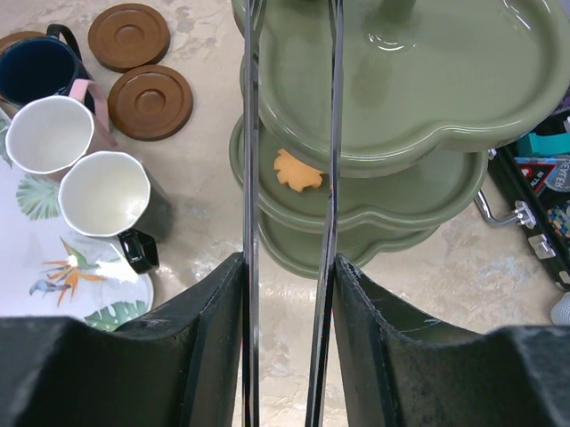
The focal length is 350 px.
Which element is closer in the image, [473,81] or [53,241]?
[473,81]

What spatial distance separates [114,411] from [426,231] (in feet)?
1.38

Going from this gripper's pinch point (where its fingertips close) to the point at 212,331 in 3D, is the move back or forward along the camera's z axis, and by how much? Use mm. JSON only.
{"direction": "back", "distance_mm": 68}

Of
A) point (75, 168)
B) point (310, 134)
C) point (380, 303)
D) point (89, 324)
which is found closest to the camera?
point (380, 303)

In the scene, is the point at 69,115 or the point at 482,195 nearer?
the point at 69,115

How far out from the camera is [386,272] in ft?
1.38

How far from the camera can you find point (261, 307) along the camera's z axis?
40.6 centimetres

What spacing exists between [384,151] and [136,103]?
1.289 feet

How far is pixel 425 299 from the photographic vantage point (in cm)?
41.4

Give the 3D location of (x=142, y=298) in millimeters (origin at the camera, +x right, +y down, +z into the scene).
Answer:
(-171, 91, 400)

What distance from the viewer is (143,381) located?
0.05 meters

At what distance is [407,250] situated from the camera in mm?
428

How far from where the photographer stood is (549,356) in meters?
0.03

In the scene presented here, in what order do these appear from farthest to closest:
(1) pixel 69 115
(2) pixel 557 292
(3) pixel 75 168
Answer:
(2) pixel 557 292
(1) pixel 69 115
(3) pixel 75 168

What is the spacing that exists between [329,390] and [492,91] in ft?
1.09

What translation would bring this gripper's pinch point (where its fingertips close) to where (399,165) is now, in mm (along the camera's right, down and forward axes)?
(59, -47, 37)

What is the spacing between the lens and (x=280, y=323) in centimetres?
40.2

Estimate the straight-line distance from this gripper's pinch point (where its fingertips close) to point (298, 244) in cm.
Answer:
26.8

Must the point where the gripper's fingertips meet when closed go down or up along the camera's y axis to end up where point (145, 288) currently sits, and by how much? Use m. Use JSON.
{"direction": "down", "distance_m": 0.063}

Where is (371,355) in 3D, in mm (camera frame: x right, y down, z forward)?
(17, 29, 74)

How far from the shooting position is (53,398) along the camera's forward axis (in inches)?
1.32

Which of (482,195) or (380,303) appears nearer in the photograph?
(380,303)

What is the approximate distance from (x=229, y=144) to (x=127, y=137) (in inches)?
5.31

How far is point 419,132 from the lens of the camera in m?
0.18

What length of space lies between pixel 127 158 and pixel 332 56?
22.4 centimetres

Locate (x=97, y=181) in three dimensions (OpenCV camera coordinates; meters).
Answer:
(-0.189, -0.037, 0.338)

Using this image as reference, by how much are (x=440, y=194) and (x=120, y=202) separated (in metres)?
0.30
